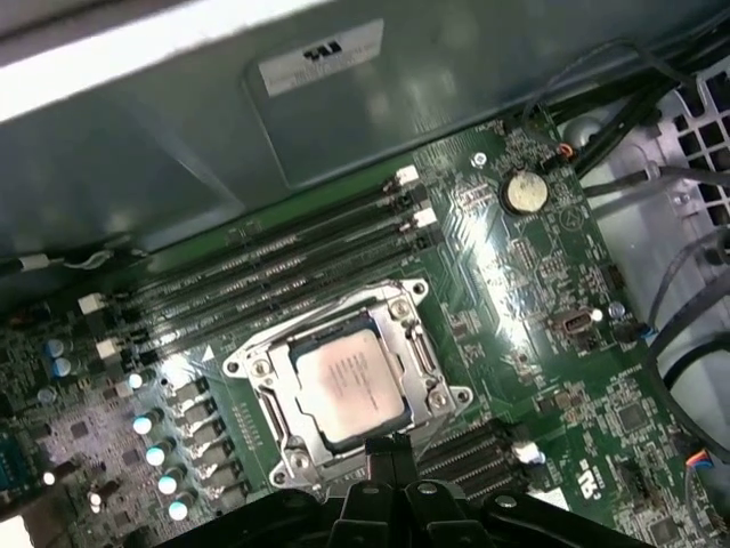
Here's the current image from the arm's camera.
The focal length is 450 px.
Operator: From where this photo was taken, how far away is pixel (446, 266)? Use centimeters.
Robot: Roughly 21.8 centimeters
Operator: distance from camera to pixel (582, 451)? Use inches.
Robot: Roughly 8.7 inches
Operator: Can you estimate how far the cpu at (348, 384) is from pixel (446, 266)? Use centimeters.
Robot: Roughly 7.2 centimeters
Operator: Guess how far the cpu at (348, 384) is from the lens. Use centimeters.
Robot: Roughly 20.5 centimeters
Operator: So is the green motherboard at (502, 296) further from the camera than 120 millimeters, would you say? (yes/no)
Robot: Yes
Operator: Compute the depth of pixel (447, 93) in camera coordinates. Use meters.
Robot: Roughly 0.167 meters
